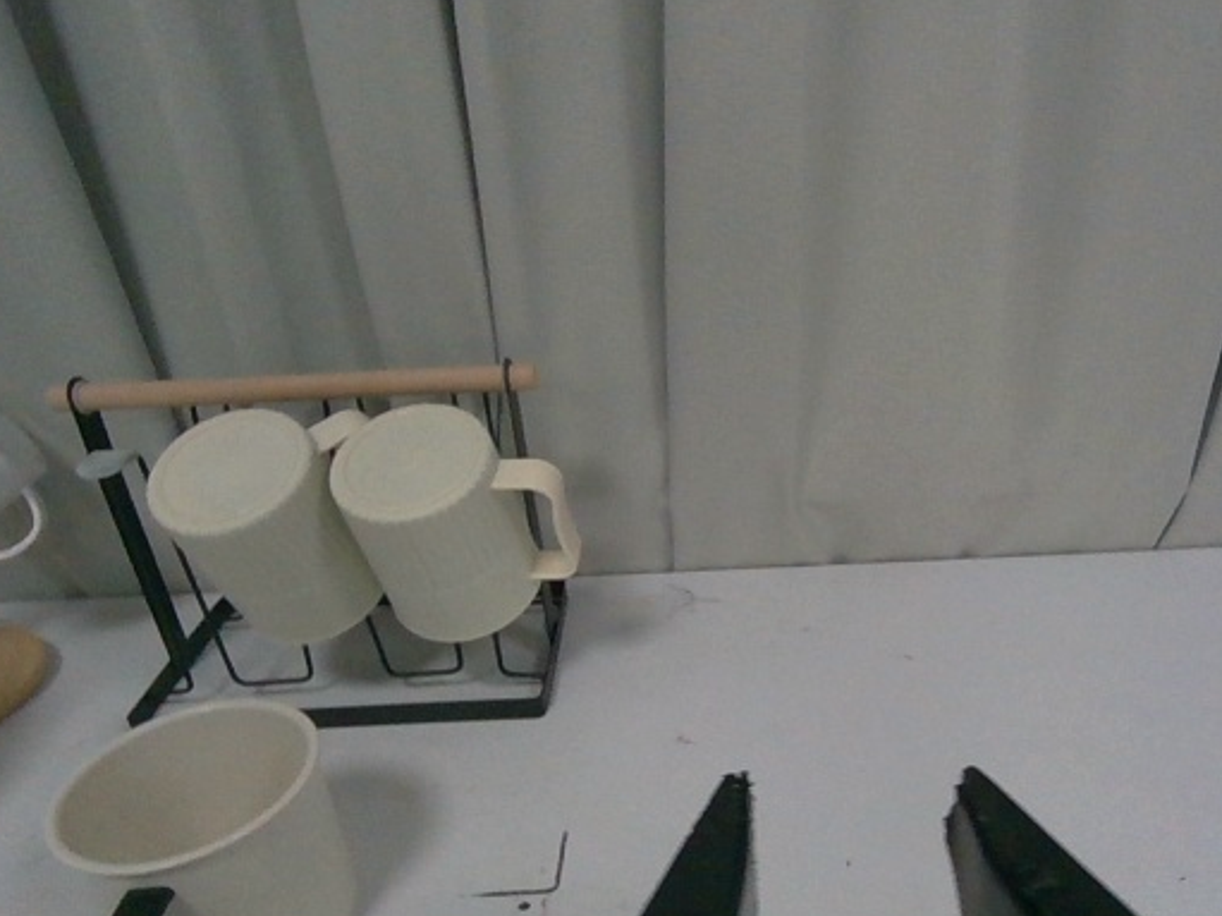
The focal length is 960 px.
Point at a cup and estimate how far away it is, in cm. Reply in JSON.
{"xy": [202, 821], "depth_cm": 41.0}
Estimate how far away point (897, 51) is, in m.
0.472
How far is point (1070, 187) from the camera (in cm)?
51.0
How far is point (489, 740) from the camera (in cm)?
51.2
